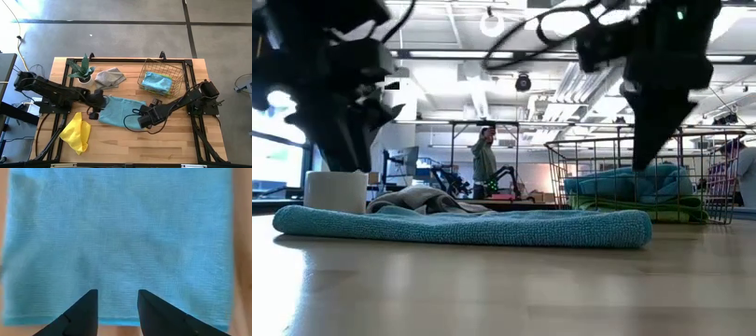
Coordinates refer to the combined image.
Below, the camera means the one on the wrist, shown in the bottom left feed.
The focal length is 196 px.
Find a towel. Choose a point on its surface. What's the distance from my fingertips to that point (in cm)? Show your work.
Where the fingertips would meet: at (121, 299), depth ≈ 11.0 cm
Towel: at (116, 239), depth ≈ 17.3 cm
Forward = object depth - fingertip depth = 17.3 - 11.0 = 6.3 cm
Right of the fingertips ≈ 0.2 cm
Down from the fingertips ≈ -4.2 cm
Distance = √(forward² + right² + down²) = √(6.3² + 0.2² + (-4.2)²) = 7.6 cm
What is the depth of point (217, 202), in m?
0.17
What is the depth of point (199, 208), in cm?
17.1
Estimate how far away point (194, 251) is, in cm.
16.7
